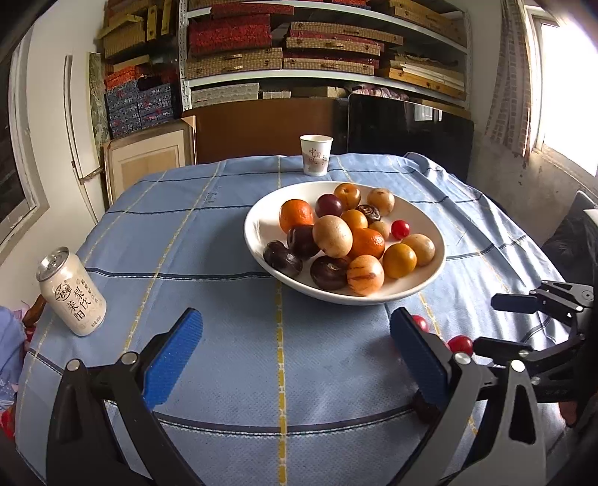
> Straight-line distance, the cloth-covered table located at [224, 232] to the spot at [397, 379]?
about 28.2 cm
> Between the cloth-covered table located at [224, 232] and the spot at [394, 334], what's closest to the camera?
the spot at [394, 334]
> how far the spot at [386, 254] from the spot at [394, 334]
about 13.7 cm
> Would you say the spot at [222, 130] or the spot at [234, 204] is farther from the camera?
the spot at [222, 130]
